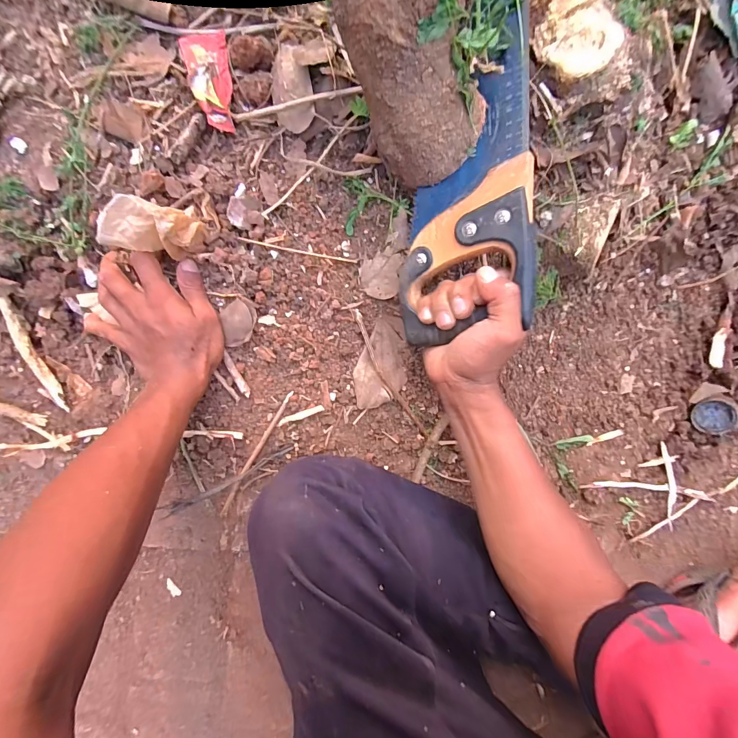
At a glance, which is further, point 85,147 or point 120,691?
point 120,691

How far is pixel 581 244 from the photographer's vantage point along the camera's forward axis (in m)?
0.32

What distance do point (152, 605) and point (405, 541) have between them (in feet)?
1.04

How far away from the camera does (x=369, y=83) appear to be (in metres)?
0.26

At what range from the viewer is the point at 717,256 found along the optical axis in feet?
1.23

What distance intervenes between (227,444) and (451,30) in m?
0.39

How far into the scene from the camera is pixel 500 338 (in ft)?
0.90

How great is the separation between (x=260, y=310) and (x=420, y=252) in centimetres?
17.1

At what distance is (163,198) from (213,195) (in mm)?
53

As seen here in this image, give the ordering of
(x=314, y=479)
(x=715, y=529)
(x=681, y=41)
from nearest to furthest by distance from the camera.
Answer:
1. (x=314, y=479)
2. (x=681, y=41)
3. (x=715, y=529)

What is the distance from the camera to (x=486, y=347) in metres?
0.28

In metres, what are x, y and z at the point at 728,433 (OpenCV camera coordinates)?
(0.385, 0.069, 0.393)

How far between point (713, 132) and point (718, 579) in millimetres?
444

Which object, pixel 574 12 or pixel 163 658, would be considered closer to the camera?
pixel 574 12

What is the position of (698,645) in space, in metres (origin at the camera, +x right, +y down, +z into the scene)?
(0.207, 0.174, 0.228)

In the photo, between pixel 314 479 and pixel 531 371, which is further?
pixel 531 371

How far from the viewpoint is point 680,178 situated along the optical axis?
0.36 m

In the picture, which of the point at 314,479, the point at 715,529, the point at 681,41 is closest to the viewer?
the point at 314,479

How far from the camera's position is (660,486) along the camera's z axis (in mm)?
397

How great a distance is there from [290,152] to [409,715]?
1.635 feet

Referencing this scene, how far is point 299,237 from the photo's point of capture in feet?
1.20

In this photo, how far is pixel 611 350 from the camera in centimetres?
38.5

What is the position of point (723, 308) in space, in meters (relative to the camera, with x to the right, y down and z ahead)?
(0.374, -0.064, 0.388)
